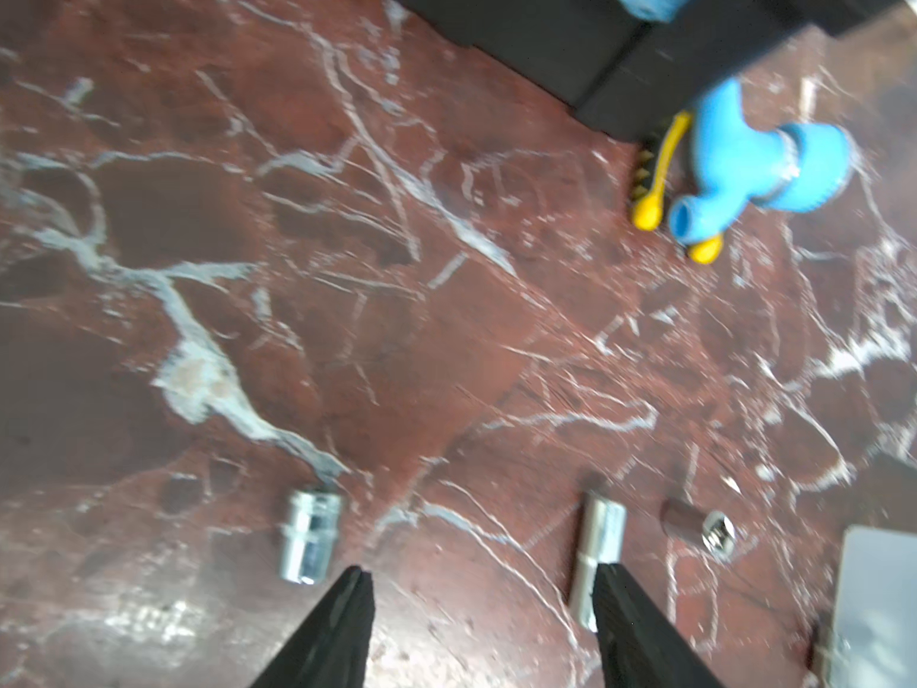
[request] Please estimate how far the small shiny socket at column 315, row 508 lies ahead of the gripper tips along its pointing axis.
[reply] That'd be 3.1 centimeters.
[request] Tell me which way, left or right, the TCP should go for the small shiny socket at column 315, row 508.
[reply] Looks like left.
